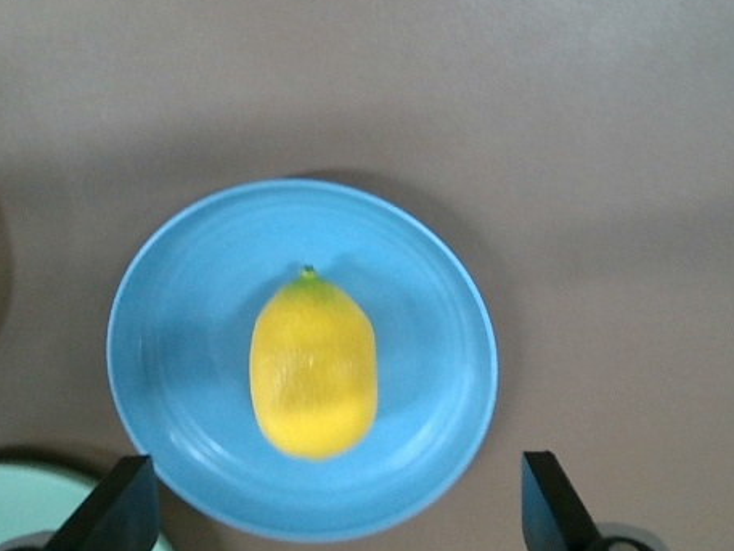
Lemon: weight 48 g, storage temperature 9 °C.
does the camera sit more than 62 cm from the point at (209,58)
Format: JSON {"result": false}
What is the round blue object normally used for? Serving or holding food
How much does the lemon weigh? The lemon weighs 48 g.
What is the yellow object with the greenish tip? A lemon
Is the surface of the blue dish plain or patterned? Plain
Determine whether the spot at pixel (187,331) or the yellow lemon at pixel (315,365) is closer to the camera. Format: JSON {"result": "yellow lemon"}
